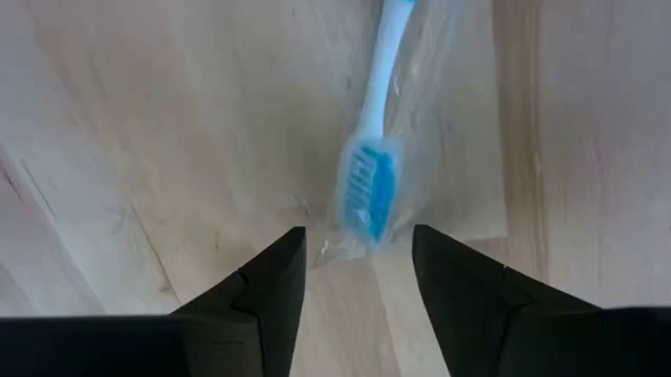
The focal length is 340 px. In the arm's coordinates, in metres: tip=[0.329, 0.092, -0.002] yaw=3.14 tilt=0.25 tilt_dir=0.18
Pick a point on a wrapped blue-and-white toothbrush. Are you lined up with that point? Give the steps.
Wrapped blue-and-white toothbrush: pixel (369, 183)
Spot straight below the gripper: (368, 238)
Offset right in the image ≈ 0.000 m
Offset up in the image ≈ 0.020 m
Image right, in the arm's axes = (cos(yaw), sin(yaw)) = (cos(3.14), sin(3.14)) = (-1.000, 0.002)
Image up, in the arm's axes = (-sin(yaw), cos(yaw)) = (-0.002, -1.000)
Move = offset right * image right + offset up * image up = 0.000 * (-1.000, 0.002) + 0.020 * (-0.002, -1.000) = (0.000, -0.020) m
Goal = tip + move = (0.329, 0.092) + (0.000, -0.020) = (0.329, 0.072) m
Distance to move = sqrt(0.000^2 + (-0.020)^2) = 0.02000 m
Lined up (within 0.02 m)? 0.02000 >= 0.02, so no
